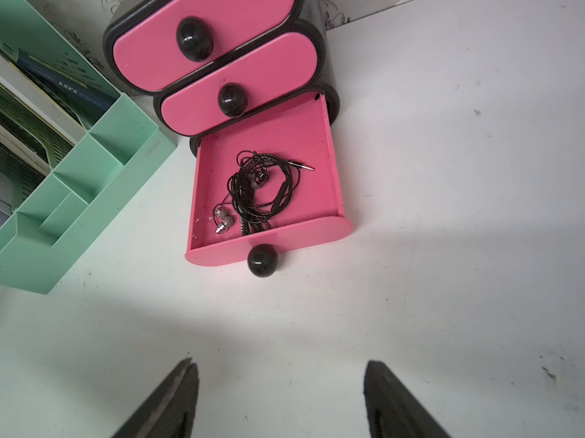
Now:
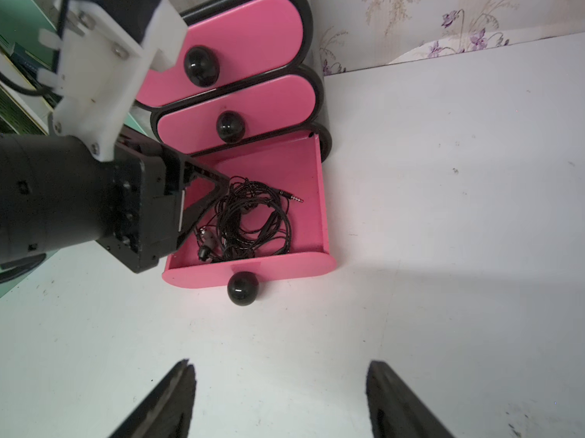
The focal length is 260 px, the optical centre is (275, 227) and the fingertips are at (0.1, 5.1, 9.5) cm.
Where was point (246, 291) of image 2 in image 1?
[266, 263]
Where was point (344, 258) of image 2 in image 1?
[362, 220]
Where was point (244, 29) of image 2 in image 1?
out of view
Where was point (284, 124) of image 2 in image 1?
[287, 89]
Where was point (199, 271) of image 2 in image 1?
[219, 248]
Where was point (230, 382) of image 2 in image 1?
[259, 349]
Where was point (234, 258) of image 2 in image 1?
[251, 232]
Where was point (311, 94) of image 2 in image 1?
[312, 52]
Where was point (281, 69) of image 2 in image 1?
[277, 28]
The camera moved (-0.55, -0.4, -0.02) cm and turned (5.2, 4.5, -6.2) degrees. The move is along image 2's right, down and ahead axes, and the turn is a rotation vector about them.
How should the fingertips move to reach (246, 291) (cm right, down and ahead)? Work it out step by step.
Same point in image 1: (266, 263)
Lens distortion: small
Without the rotation = (266, 263) rotated by (-5.2, -4.5, 6.2) degrees = (240, 285)
Disparity in x = 240 − 246 = -6 px, too small to triangulate
Estimated depth ≈ 24.1 cm
Right of the camera ≈ -2.7 cm
Down from the camera ≈ 5.6 cm
Offset = (right, down, depth) − fingertips = (-2.7, 5.6, 24.1) − (0.1, 5.1, 9.5) = (-2.8, 0.5, 14.6) cm
If I closed now, would that point be between the fingertips? no
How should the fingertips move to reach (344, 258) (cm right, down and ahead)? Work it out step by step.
Same point in image 1: (362, 220)
Lens distortion: small
Without the rotation = (362, 220) rotated by (-5.2, -4.5, 6.2) degrees = (339, 252)
Disparity in y = 252 − 258 = -6 px, too small to triangulate
Estimated depth ≈ 26.1 cm
Right of the camera ≈ 7.0 cm
Down from the camera ≈ 2.9 cm
Offset = (right, down, depth) − fingertips = (7.0, 2.9, 26.1) − (0.1, 5.1, 9.5) = (6.9, -2.2, 16.6) cm
If I closed now, would that point be between the fingertips? no
